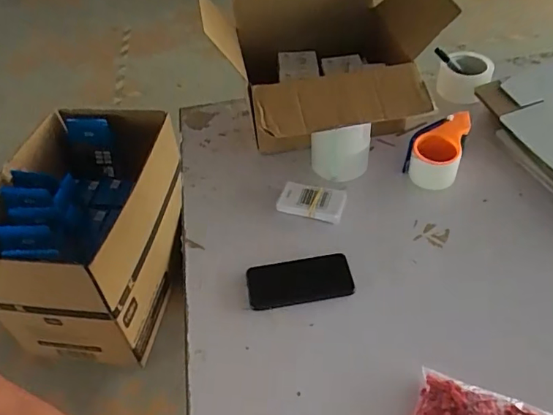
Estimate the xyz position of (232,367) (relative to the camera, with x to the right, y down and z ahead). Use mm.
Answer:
(-60, 222, 695)

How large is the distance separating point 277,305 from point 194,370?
15.0 centimetres

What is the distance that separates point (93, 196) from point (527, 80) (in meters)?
1.287

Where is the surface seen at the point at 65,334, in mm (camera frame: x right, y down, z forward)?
(-603, 363, 1430)

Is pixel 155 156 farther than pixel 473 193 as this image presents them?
Yes

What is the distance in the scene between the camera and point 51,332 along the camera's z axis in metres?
1.424

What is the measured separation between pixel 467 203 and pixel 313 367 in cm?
41.9

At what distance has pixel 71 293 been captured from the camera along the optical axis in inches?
49.36

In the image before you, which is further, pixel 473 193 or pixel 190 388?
pixel 473 193

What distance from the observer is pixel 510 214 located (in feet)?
2.846

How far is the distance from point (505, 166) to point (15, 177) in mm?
1330

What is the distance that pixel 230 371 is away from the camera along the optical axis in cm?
69.1

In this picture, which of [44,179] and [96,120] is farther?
[96,120]

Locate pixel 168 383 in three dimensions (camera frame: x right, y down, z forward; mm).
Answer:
(-324, 530, 1502)

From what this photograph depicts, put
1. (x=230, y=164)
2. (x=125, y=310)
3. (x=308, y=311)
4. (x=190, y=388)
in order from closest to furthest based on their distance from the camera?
(x=190, y=388), (x=308, y=311), (x=230, y=164), (x=125, y=310)

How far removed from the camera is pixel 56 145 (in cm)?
168.0

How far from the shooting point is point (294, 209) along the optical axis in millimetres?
876

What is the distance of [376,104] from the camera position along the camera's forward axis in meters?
0.862

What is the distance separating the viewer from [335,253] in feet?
2.662

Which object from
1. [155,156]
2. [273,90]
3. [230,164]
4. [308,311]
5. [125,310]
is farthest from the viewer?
[155,156]

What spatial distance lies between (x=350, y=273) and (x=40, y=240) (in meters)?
0.888

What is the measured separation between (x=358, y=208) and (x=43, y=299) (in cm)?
88.9

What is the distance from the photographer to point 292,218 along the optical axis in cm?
86.5
